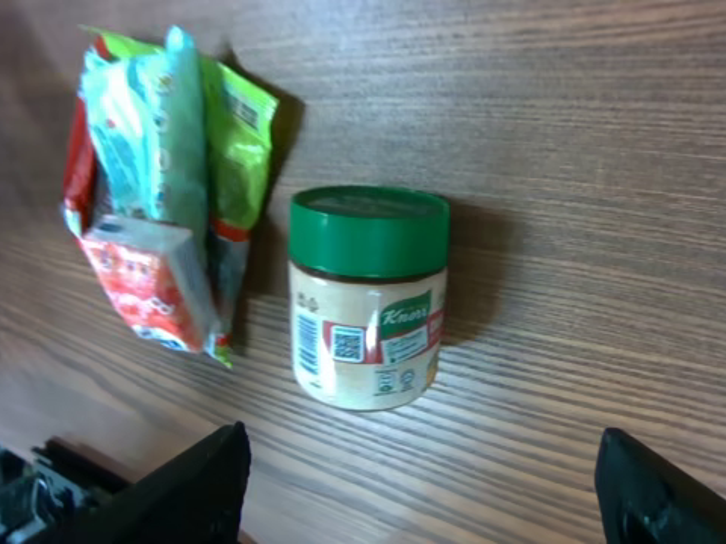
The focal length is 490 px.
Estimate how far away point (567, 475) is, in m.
0.234
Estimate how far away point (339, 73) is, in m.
0.234
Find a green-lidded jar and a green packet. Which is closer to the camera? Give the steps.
Green-lidded jar: pixel (368, 231), depth ~ 17.5 cm
Green packet: pixel (239, 105), depth ~ 25.5 cm
Depths: 17.5 < 25.5
Closer: green-lidded jar
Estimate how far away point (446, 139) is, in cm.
21.7
